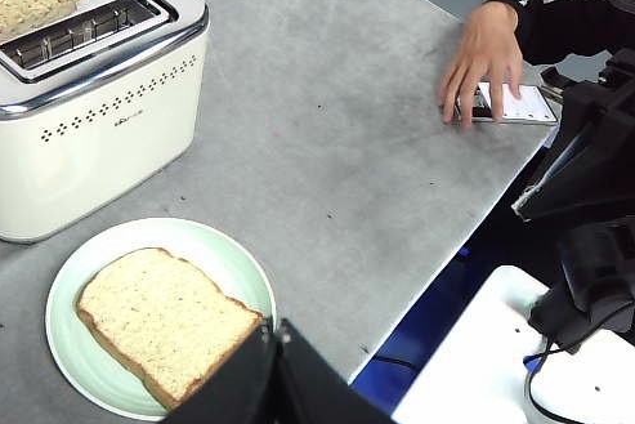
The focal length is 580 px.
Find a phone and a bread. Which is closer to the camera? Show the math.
Phone: at (530, 110), depth ≈ 85.7 cm
Bread: at (152, 308), depth ≈ 53.2 cm
Depths: 53.2 < 85.7
Closer: bread
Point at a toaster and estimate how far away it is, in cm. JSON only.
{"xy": [43, 123], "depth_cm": 43.9}
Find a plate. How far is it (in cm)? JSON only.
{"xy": [89, 367], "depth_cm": 49.1}
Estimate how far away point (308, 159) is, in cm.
70.5
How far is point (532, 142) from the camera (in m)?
0.818
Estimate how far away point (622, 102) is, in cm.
35.6
